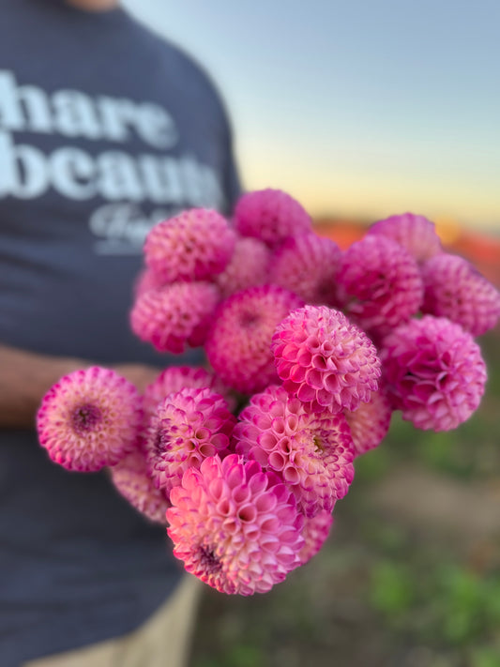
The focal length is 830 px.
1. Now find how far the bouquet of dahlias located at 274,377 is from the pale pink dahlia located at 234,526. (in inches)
3.8in
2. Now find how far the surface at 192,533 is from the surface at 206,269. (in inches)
6.9in
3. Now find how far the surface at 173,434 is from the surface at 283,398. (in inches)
2.3in
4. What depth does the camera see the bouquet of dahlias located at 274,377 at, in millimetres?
455mm
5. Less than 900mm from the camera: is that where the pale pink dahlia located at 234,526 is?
yes
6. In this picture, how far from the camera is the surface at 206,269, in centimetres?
50.3cm
